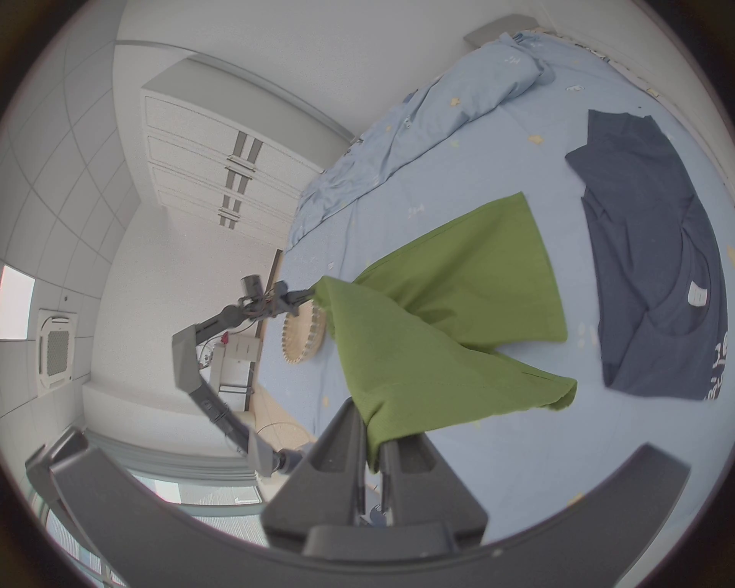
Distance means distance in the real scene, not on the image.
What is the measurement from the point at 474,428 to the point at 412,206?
20.12 inches

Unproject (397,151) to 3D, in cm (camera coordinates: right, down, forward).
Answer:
(10.3, -47.4, 56.7)

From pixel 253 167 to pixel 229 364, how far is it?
119.31 inches

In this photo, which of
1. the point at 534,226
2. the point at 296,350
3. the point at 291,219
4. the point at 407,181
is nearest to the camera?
the point at 534,226

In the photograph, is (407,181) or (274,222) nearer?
(407,181)

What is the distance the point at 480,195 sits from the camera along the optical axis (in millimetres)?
350

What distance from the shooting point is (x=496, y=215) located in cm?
30.4

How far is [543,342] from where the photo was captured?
215 mm

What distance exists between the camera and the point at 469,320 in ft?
0.959

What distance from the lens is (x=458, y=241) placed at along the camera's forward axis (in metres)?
0.348

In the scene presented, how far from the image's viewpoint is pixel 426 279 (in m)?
0.370

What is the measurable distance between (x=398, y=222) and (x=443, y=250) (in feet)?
0.653

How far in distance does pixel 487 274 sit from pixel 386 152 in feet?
1.859

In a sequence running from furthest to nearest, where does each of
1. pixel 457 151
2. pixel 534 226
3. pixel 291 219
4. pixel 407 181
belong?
pixel 291 219 > pixel 407 181 > pixel 457 151 > pixel 534 226

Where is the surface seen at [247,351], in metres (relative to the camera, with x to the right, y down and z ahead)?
(-2.028, 0.966, 2.995)

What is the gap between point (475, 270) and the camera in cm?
31.2

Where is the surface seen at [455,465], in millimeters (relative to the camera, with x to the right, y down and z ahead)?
(144, 277, 244)

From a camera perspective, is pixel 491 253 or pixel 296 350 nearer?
pixel 491 253

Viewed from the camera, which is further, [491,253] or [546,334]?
[491,253]

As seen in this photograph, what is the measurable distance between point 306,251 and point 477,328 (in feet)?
3.196

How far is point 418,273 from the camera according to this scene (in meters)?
0.387

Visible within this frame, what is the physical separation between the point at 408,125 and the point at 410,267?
526mm

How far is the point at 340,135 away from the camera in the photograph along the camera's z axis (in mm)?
1394
